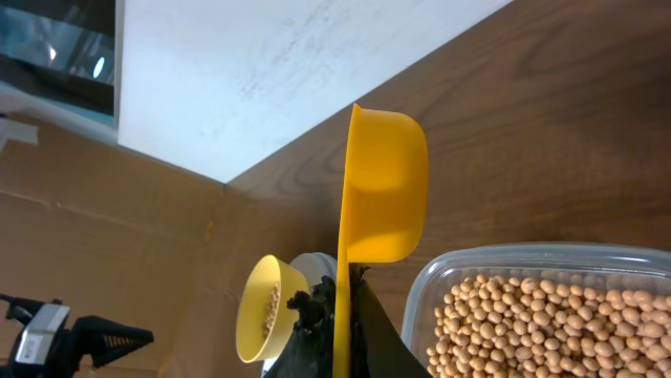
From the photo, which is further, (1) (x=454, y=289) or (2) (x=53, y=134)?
(2) (x=53, y=134)

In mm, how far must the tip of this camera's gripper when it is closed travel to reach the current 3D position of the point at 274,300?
364

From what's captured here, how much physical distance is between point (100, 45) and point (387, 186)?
800mm

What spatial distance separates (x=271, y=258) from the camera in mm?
413

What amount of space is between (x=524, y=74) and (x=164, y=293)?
109.0cm

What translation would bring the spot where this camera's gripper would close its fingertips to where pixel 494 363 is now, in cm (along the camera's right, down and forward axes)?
(8.8, 6.1, 8.8)

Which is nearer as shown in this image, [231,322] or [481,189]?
[481,189]

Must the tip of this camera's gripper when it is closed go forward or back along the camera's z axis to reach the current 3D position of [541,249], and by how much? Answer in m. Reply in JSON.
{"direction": "forward", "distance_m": 0.072}

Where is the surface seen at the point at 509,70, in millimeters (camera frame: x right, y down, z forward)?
(166, -109, 318)

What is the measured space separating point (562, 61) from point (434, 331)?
238 millimetres

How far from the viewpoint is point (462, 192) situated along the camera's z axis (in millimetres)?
312

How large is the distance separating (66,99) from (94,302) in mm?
577

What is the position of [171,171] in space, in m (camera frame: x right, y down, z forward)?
(-0.523, -0.050, 1.103)

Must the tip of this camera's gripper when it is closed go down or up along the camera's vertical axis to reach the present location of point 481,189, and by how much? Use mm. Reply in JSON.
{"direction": "up", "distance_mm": 33}

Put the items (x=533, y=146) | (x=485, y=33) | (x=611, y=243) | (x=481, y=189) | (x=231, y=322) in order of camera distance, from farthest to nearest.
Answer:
(x=231, y=322) > (x=485, y=33) > (x=481, y=189) > (x=533, y=146) > (x=611, y=243)

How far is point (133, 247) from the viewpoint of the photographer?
1.013m

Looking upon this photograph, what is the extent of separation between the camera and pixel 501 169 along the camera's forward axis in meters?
0.287

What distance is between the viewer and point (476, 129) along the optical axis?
32.6 centimetres

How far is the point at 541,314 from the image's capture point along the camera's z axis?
177 millimetres

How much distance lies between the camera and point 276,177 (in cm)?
75.6

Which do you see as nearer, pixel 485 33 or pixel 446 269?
pixel 446 269

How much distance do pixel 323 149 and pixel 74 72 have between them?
0.670 metres

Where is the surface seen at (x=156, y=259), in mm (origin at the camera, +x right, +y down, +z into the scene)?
(-539, 223, 1041)

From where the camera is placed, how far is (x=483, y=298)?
0.199 m

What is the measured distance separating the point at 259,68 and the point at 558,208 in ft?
1.503

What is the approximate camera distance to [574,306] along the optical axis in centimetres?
17.3

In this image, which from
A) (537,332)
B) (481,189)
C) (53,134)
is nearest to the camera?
(537,332)
